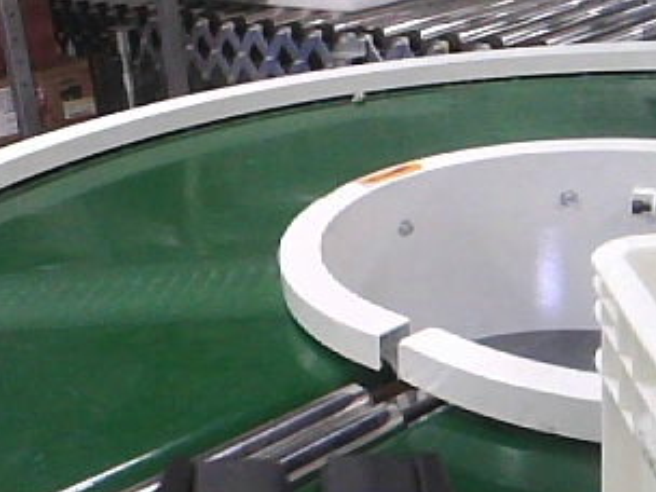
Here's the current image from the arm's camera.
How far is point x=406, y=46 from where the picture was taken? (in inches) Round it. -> 93 in.
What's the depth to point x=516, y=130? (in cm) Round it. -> It's 145 cm away.
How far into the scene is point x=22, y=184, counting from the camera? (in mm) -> Looks like 1405 mm.
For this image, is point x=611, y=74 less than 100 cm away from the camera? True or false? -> false
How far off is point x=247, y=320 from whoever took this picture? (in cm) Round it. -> Point x=247, y=320 sits about 95 cm away.
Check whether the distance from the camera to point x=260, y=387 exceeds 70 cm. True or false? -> true
